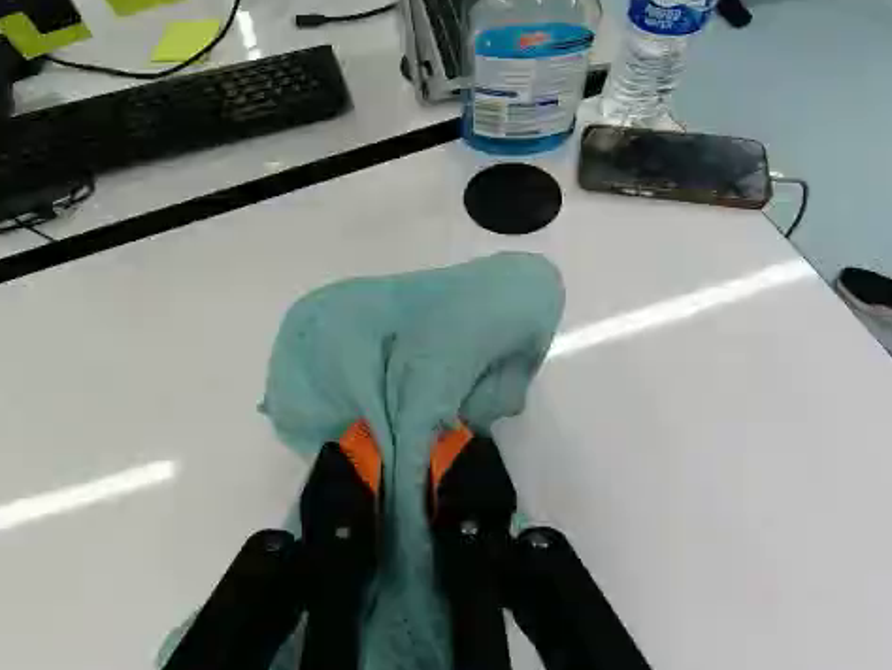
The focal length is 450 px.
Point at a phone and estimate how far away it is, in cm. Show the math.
Pixel: (672, 167)
Edge pixels: (577, 155), (772, 176)
Size in the image = √((772 − 577)² + (176 − 155)²) = 196 px
Actual size ≈ 16.9 cm
Distance from the camera = focal length × actual size / size in the image = 450 × 16.9 / 196 = 38.8 cm
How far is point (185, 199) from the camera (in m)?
0.463
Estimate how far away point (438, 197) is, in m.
0.435
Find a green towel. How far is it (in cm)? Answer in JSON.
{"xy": [421, 342], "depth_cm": 15.0}
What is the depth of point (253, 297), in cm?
40.2
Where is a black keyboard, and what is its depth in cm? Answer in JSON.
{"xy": [197, 110], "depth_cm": 47.9}
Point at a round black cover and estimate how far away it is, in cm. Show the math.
Pixel: (513, 199)
Edge pixels: (464, 199), (561, 199)
Size in the image = 561 − 464 = 97 px
Actual size ≈ 8.9 cm
Distance from the camera = focal length × actual size / size in the image = 450 × 8.9 / 97 = 41.3 cm
